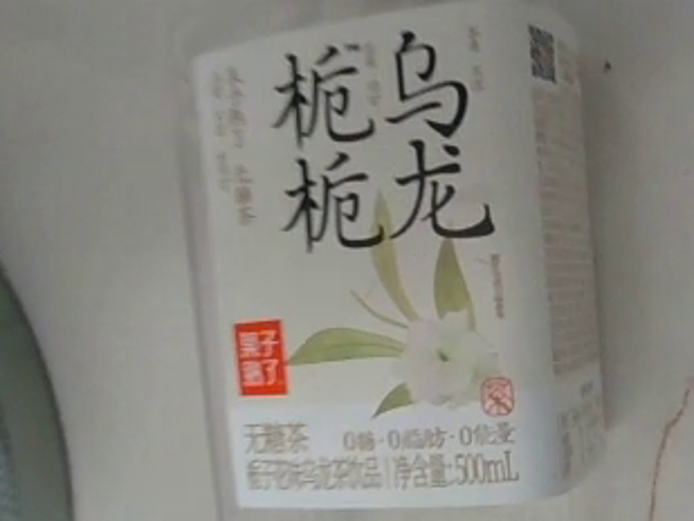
How far from the camera would you say point (457, 441) is, in mm? Number only.
139
what depth is point (562, 311) at
[mm] Number only.
146
Work out whether point (64, 160) or point (304, 391) is the more distant one.
point (64, 160)
Tell which is farther away: point (21, 25) or point (654, 468).
point (21, 25)
